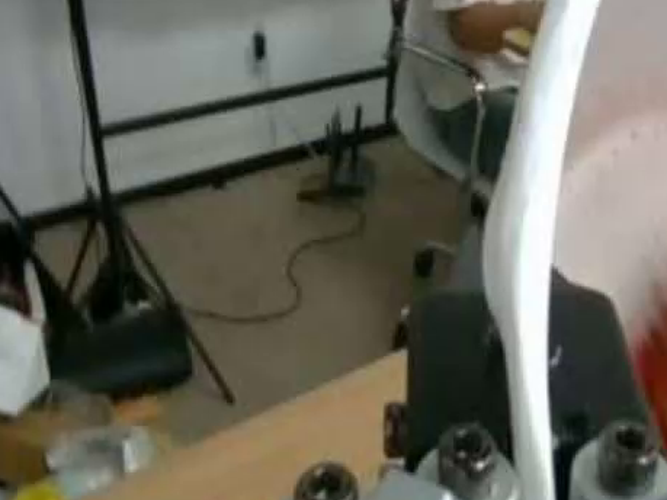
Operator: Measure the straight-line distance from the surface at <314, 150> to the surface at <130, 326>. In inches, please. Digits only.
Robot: 55.3
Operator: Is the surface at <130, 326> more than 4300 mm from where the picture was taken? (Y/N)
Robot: N
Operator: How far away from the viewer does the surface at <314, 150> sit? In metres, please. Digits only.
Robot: 3.358
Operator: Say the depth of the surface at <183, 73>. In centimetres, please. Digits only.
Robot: 302.1
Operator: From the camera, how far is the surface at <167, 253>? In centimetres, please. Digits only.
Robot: 274.5
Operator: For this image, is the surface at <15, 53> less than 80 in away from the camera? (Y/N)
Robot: N
